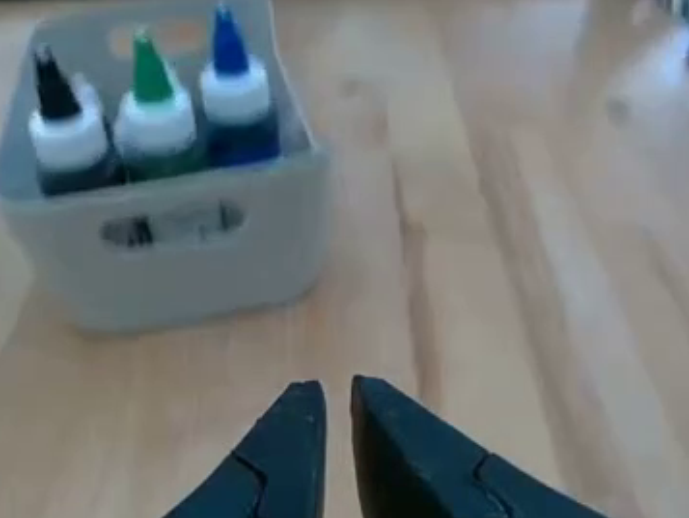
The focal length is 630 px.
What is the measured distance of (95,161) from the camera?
0.754 ft

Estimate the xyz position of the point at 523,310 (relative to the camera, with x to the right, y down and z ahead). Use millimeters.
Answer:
(79, 23, 288)

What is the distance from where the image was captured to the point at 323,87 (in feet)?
1.47

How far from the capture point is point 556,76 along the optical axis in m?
0.45

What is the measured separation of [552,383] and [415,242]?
10.0cm

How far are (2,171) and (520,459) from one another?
0.22 m

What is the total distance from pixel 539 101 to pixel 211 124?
260mm

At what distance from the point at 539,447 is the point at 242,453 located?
188 millimetres

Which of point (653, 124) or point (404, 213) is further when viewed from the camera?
point (653, 124)

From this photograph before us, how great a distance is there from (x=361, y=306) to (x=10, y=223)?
0.502ft

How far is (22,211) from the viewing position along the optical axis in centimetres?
21.7

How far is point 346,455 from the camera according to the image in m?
0.23

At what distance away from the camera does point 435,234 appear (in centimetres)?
32.8

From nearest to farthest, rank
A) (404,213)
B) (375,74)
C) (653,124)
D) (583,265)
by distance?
(583,265), (404,213), (653,124), (375,74)

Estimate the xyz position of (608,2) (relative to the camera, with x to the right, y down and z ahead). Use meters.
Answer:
(0.214, -0.209, 0.547)

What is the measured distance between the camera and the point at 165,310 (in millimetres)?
270

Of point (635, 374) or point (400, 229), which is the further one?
point (400, 229)

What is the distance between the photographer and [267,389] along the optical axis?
25.5cm

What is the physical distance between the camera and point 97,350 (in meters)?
0.27

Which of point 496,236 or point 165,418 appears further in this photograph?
point 496,236

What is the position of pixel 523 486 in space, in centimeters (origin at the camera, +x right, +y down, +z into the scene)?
(1.9, 2.4, 6.9)

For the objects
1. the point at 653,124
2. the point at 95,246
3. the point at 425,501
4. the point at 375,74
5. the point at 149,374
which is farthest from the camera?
the point at 375,74

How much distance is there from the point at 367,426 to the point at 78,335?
0.735 feet
